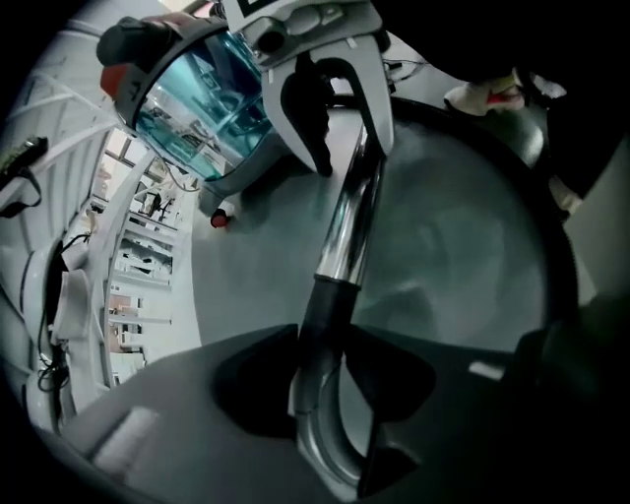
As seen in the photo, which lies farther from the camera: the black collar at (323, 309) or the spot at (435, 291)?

The spot at (435, 291) is the more distant one.

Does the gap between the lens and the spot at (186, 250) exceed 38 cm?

yes

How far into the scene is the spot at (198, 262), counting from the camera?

Somewhere near 40.9 cm.

